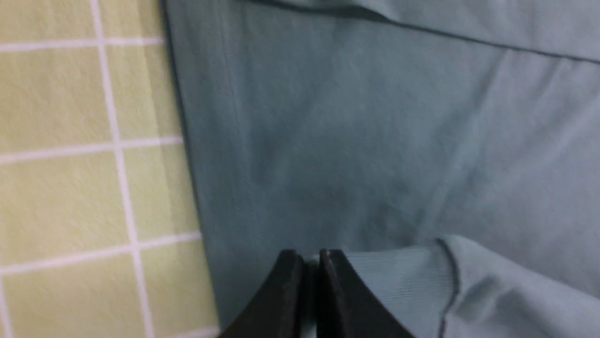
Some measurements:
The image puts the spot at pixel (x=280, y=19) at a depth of nineteen centimetres.
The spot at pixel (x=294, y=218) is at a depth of nineteen centimetres.
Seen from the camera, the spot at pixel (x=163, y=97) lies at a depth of seventeen centimetres.
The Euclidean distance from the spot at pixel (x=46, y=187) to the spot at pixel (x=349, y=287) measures thirteen centimetres.
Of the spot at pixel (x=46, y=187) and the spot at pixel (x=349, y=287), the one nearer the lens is the spot at pixel (x=349, y=287).
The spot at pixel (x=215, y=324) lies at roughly eighteen centimetres from the camera.
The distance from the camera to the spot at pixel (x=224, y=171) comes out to eighteen centimetres.
